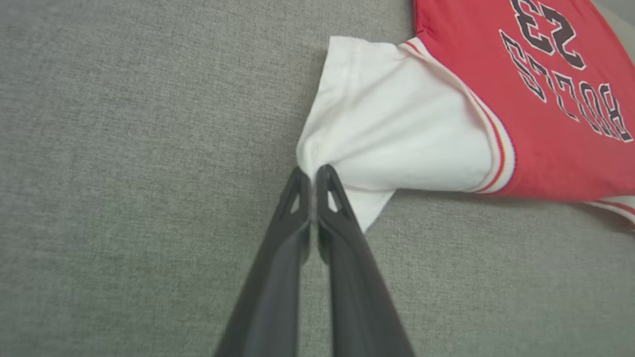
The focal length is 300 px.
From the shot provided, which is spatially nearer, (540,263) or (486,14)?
(540,263)

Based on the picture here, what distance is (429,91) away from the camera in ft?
0.516

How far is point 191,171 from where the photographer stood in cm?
13.0

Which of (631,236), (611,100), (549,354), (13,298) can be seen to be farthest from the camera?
(611,100)

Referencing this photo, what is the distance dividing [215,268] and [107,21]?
12.5 cm

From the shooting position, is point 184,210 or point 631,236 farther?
point 631,236

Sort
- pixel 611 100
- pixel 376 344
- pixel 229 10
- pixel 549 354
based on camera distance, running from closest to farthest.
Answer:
pixel 376 344, pixel 229 10, pixel 549 354, pixel 611 100

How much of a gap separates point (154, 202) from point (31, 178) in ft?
0.153

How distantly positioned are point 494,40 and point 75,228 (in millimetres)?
292

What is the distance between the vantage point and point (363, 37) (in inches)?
7.27

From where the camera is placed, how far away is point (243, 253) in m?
0.133

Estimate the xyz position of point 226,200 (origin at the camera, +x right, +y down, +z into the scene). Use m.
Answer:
(-0.041, 0.010, 0.134)

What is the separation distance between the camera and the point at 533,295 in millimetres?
192

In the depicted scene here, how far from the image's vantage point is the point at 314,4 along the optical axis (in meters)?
0.178

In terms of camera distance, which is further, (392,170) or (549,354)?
(549,354)

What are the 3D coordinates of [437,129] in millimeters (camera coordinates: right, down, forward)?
(58, -24, 147)

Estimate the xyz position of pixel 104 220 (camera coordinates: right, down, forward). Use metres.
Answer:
(-0.084, 0.017, 0.115)

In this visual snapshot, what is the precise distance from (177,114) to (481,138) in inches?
5.76

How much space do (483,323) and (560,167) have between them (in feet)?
0.335

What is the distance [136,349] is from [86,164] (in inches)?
2.97

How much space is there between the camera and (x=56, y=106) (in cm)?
11.5

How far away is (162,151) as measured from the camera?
0.417 feet

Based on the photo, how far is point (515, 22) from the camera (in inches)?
10.21
